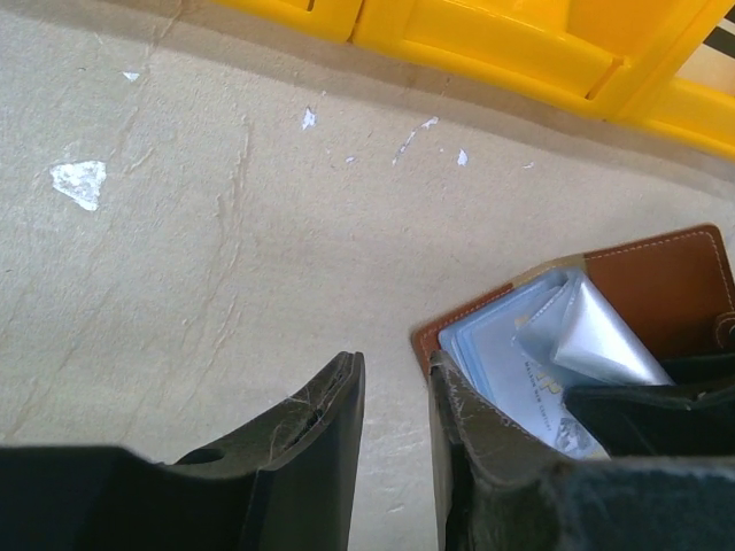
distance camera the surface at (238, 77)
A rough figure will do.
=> ~8 in.
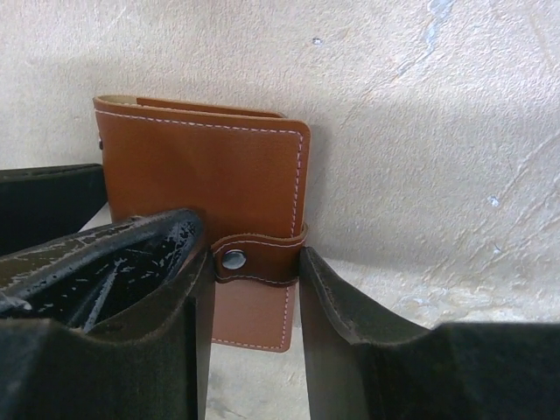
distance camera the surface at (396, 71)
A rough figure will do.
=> ~5 in.
